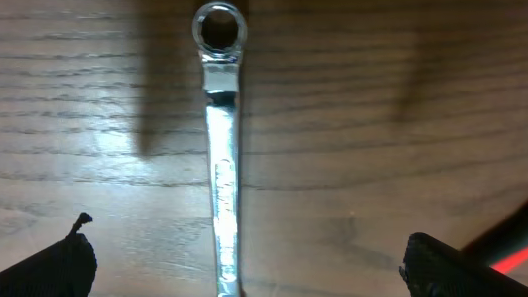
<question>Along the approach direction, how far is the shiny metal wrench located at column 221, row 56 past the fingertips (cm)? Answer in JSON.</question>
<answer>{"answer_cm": 2.5}</answer>
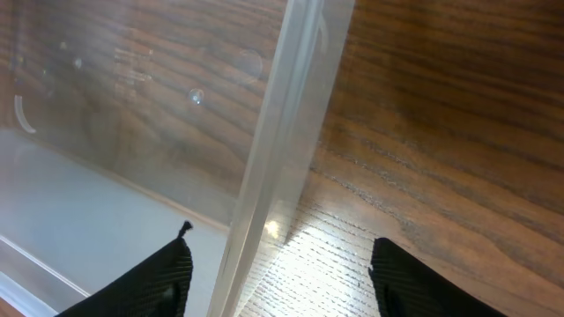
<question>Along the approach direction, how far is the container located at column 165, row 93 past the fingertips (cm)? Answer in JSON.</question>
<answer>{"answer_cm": 13.1}</answer>
